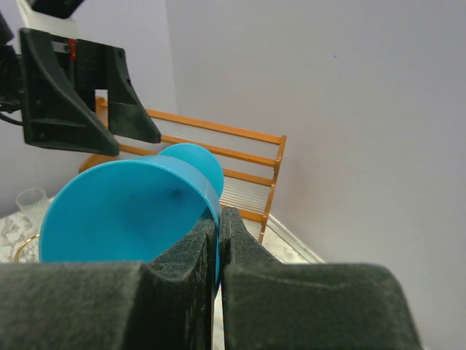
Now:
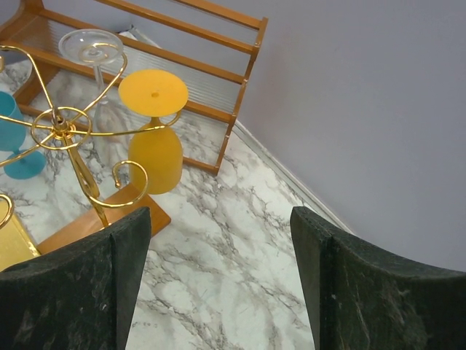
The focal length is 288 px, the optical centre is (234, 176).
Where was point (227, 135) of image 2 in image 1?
[262, 233]
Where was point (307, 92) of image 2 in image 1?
[329, 190]
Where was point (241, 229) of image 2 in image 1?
hidden
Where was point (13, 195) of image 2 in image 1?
hidden
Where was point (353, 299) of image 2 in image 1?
on the gripper
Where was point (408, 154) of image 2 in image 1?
[435, 244]
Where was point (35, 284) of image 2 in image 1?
on the gripper
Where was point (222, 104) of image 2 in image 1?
[256, 203]
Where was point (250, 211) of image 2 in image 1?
hidden
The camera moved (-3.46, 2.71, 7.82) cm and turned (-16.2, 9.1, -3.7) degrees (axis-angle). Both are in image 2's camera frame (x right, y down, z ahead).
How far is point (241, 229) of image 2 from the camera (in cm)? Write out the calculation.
In image 1: hidden, so can't triangulate
Estimated depth: about 63.6 cm
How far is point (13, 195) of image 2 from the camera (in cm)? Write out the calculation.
In image 1: hidden, so can't triangulate
Estimated depth: about 56.1 cm
